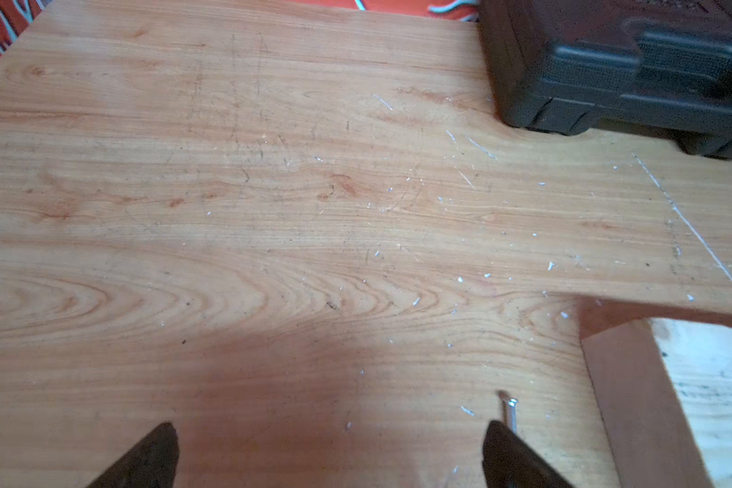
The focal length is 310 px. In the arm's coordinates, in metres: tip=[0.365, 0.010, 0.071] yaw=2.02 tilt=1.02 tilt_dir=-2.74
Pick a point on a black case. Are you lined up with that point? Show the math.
Black case: at (660, 63)
Where the gripper would land if it went straight down: (322, 446)
Gap right in the image ~ 0.253 m
Gap up in the image ~ 0.235 m
Image right, in the arm's axes = (cos(yaw), sin(yaw)) = (cos(2.02), sin(2.02)) = (-0.434, 0.901)
Image up, in the arm's axes = (-sin(yaw), cos(yaw)) = (-0.901, -0.434)
Move = gap right * image right + gap up * image up = 0.253 * (-0.434, 0.901) + 0.235 * (-0.901, -0.434) = (-0.322, 0.126) m
Goal = tip + move = (0.365, 0.010) + (-0.322, 0.126) = (0.043, 0.136) m
Length of the move = sqrt((-0.322)**2 + 0.126**2) = 0.346 m
Lined up (within 0.02 m)? 0.346 >= 0.02, so no
